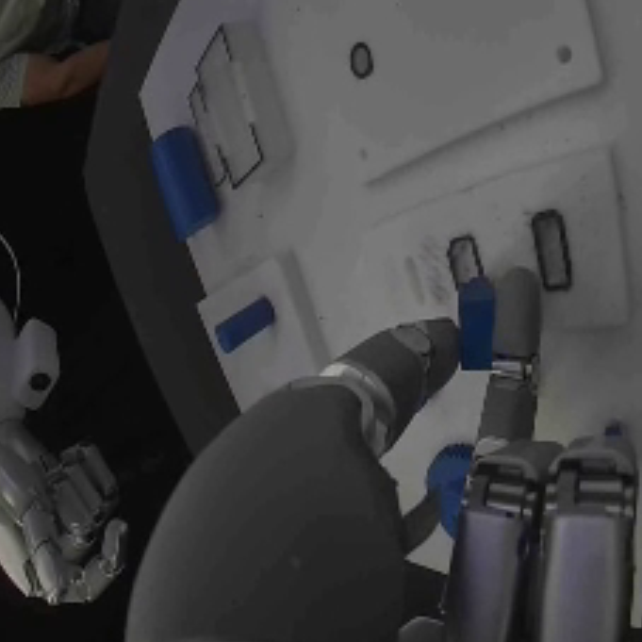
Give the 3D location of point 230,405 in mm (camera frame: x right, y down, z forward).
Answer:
(-93, 66, 392)

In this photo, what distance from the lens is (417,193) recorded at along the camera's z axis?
0.530ft

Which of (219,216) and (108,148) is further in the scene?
(108,148)

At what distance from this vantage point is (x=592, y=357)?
12.5 centimetres

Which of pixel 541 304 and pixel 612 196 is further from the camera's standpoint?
pixel 541 304

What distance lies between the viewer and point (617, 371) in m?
0.119

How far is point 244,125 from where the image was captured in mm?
201

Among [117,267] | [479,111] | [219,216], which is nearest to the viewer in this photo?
[479,111]

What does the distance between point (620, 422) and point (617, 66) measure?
0.112 m

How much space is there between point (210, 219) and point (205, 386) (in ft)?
0.623

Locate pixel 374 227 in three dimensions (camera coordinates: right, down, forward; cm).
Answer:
(2.3, -3.4, 17.4)

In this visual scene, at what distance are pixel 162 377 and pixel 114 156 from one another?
0.232 m

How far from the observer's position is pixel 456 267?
5.91 inches

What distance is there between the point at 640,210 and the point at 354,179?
12.4cm

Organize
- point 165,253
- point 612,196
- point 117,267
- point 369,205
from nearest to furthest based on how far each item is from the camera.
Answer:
point 612,196 < point 369,205 < point 165,253 < point 117,267

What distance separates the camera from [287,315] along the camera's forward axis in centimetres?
23.9

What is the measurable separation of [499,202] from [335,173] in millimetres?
88

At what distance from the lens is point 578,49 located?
92mm

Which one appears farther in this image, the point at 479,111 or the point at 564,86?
the point at 479,111

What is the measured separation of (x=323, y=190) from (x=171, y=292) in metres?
0.252

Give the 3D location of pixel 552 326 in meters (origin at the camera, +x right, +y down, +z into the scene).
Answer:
(0.086, -0.001, 0.127)

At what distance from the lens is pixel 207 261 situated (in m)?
0.312

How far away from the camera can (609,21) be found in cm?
8.7
